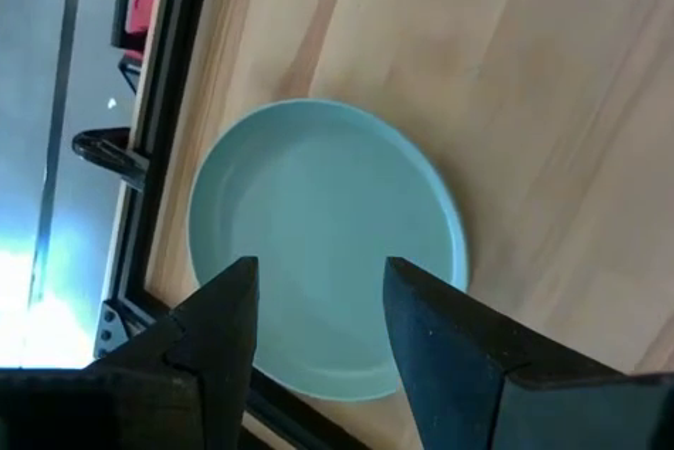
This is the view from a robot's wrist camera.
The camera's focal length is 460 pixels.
measured fingertip distance to the teal plate at <324, 246> (millimeters): 184
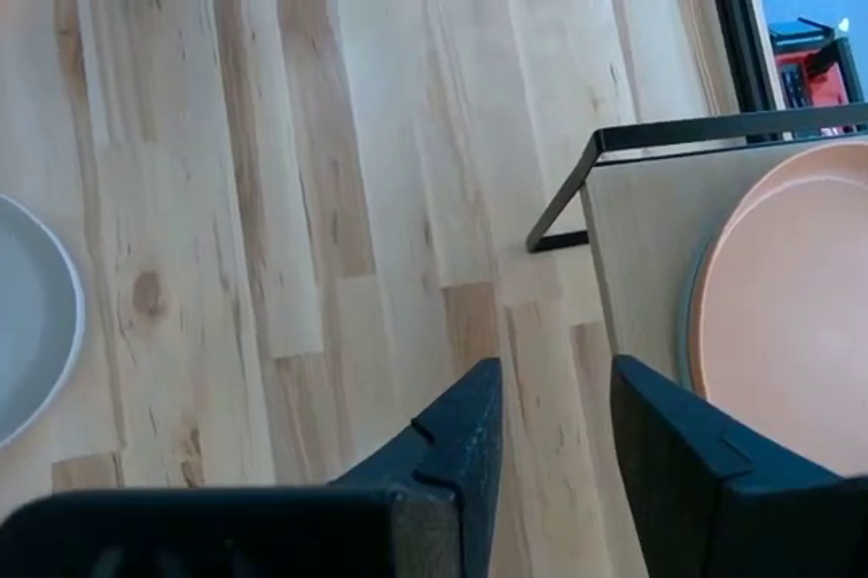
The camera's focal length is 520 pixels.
measured fingertip distance to the peach plate at <855, 305> (millimeters): 229
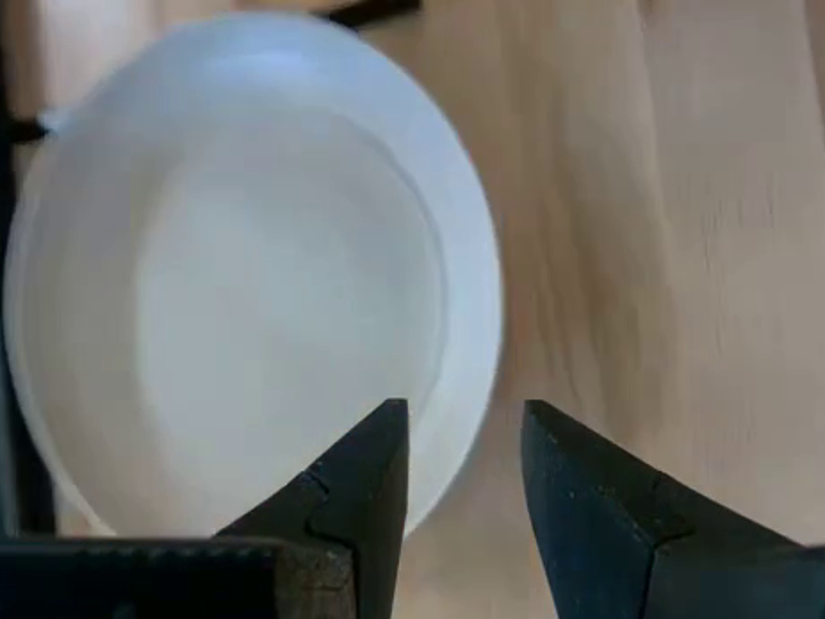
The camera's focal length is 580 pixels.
measured fingertip distance to the cream plate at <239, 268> (millimeters): 153
